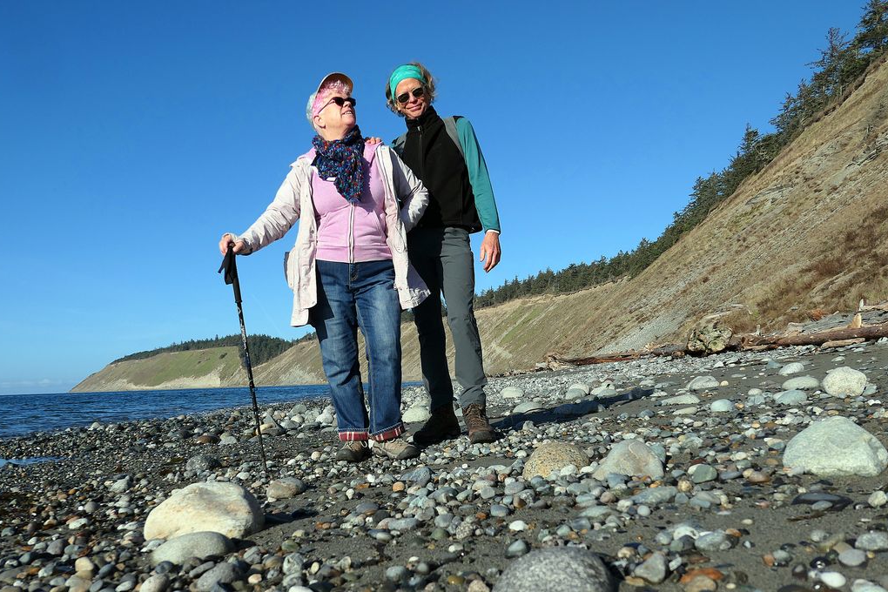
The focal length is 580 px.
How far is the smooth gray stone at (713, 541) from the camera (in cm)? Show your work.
Edge pixels: (694, 544), (731, 540)
True span ≈ 14.3 cm
Span in pixels = √((731 − 694)² + (544 − 540)²) = 37 px
Depth = focal length × true span ÷ span in pixels = 580 × 14.3 ÷ 37 = 224.2 cm
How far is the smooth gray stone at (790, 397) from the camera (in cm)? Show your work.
Edge pixels: (774, 399), (807, 396)
True span ≈ 28.9 cm
Span in pixels = √((807 − 774)² + (399 − 396)²) = 33 px
Depth = focal length × true span ÷ span in pixels = 580 × 28.9 ÷ 33 = 507.9 cm
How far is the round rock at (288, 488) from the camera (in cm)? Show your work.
Edge pixels: (265, 493), (305, 486)
True span ≈ 29.2 cm
Span in pixels = √((305 − 265)² + (493 − 486)²) = 41 px
Depth = focal length × true span ÷ span in pixels = 580 × 29.2 ÷ 41 = 413.1 cm
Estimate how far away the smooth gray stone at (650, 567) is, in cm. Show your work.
Edge pixels: (633, 569), (668, 569)
True span ≈ 12.6 cm
Span in pixels = 668 − 633 = 35 px
Depth = focal length × true span ÷ span in pixels = 580 × 12.6 ÷ 35 = 208.8 cm
